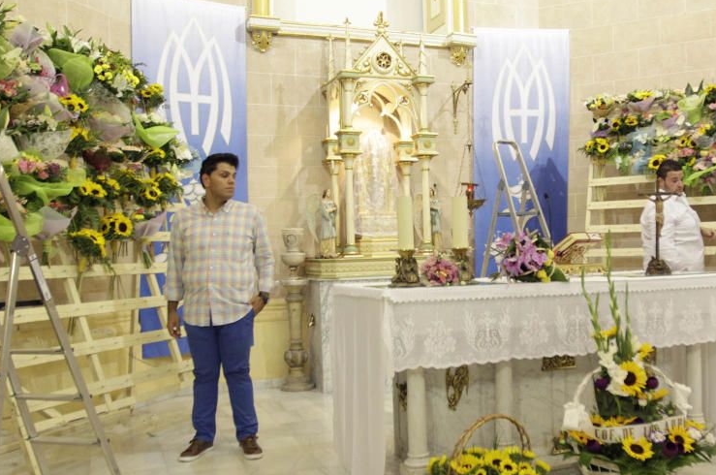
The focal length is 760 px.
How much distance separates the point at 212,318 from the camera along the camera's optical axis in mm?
4620

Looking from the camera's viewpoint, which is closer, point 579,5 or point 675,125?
point 675,125

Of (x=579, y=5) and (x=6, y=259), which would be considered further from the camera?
(x=579, y=5)

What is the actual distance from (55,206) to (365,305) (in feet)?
7.51

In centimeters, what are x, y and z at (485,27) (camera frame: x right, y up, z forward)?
(145, 238, 866)

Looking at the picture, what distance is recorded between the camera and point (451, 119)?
849cm

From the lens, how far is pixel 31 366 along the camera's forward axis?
5.57 metres

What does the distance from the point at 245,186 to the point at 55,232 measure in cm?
298

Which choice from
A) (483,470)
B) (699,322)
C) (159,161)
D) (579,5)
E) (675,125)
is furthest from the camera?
(579,5)

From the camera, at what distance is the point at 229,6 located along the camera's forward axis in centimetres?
767

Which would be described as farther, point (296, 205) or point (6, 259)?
point (296, 205)

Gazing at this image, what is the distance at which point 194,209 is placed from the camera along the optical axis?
480cm

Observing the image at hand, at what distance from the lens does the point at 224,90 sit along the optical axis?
760 cm

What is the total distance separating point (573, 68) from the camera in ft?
28.9

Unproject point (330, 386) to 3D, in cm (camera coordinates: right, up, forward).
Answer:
(-25, -137, 705)

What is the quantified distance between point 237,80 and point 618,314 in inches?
192

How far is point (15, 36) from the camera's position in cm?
494

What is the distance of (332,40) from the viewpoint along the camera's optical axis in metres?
8.02

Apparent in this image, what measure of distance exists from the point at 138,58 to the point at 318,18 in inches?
89.1

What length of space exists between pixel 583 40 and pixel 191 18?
4393 millimetres

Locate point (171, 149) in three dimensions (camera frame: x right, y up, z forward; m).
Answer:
(-1.41, 0.67, 5.94)

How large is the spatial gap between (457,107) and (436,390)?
5039mm

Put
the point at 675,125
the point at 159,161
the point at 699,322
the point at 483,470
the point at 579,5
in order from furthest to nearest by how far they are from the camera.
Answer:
the point at 579,5 > the point at 675,125 > the point at 159,161 > the point at 699,322 > the point at 483,470
